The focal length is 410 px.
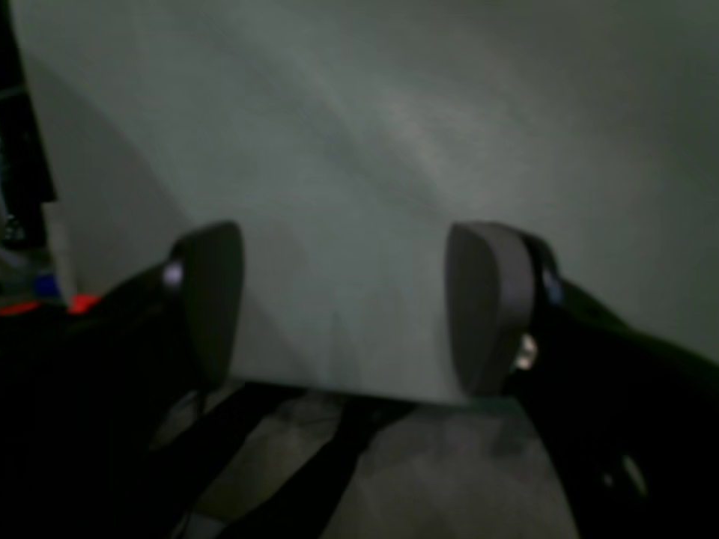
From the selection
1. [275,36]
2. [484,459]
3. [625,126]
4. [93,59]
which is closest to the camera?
[625,126]

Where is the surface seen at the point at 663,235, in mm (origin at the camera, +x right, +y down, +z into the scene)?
(103, -12, 140)

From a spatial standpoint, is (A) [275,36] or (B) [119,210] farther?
(B) [119,210]

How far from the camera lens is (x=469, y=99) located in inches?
6.10

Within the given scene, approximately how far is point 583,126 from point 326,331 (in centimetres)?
13.9

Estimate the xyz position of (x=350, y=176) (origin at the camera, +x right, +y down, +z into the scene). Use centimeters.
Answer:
(-0.4, -4.1, 18.1)

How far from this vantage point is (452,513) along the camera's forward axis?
1.053 m

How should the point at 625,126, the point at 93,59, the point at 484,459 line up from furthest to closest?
the point at 484,459
the point at 93,59
the point at 625,126

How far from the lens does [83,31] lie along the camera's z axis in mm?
221

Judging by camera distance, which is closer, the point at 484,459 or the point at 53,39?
the point at 53,39

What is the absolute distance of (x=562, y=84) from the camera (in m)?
0.142

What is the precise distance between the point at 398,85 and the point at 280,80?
5.6cm

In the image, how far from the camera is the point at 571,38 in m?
0.138

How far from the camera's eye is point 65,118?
0.241 metres

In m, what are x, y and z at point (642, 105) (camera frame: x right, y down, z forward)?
(0.092, -0.054, 0.134)

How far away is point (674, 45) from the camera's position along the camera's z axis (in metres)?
0.128

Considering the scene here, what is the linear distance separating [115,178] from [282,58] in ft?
0.430

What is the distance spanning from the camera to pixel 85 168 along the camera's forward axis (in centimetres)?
24.5

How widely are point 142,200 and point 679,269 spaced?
0.257 meters

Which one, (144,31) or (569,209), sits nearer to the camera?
(569,209)

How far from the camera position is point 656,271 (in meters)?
0.143

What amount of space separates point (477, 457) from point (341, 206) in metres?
1.000
